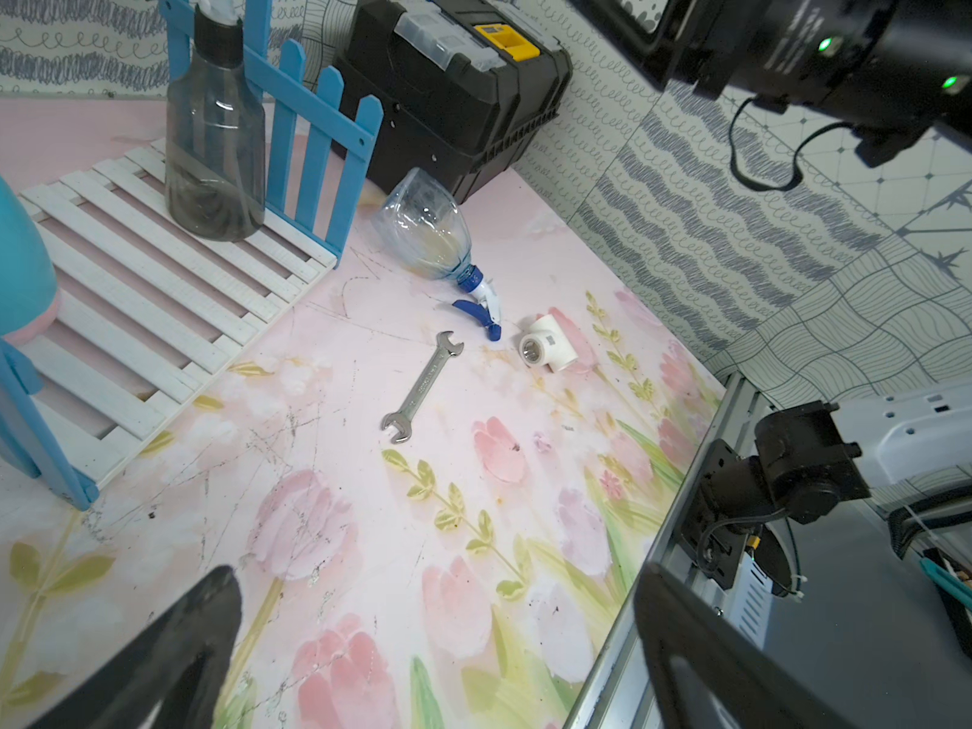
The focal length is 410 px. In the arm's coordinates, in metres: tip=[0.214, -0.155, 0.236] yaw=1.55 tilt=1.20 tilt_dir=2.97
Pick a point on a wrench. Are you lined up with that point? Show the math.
Wrench: pixel (398, 418)
Going straight down, the gripper lands at: (308, 671)
Error right in the image: about 0.044 m
Error up in the image: about 0.178 m
Image right, in the arm's axes = (cos(yaw), sin(yaw)) = (cos(1.55), sin(1.55)) = (0.021, 1.000)
Image up, in the arm's axes = (-sin(yaw), cos(yaw)) = (-1.000, 0.021)
Move = error right * image right + error up * image up = 0.044 * (0.021, 1.000) + 0.178 * (-1.000, 0.021) = (-0.177, 0.048) m
Target = tip + move = (0.214, -0.155) + (-0.177, 0.048) = (0.037, -0.107) m
Length of the move = sqrt((-0.177)^2 + 0.048^2) = 0.183 m
Lined up (within 0.02 m)? 0.183 >= 0.02, so no
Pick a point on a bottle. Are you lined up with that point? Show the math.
Bottle: pixel (215, 127)
Going straight down, the gripper lands at: (308, 671)
Error right in the image: about -0.146 m
Error up in the image: about 0.299 m
Image right, in the arm's axes = (cos(yaw), sin(yaw)) = (cos(1.55), sin(1.55)) = (0.021, 1.000)
Image up, in the arm's axes = (-sin(yaw), cos(yaw)) = (-1.000, 0.021)
Move = error right * image right + error up * image up = -0.146 * (0.021, 1.000) + 0.299 * (-1.000, 0.021) = (-0.302, -0.140) m
Target = tip + move = (0.214, -0.155) + (-0.302, -0.140) = (-0.088, -0.295) m
Length of the move = sqrt((-0.302)^2 + (-0.140)^2) = 0.333 m
Lined up (within 0.02 m)? 0.333 >= 0.02, so no
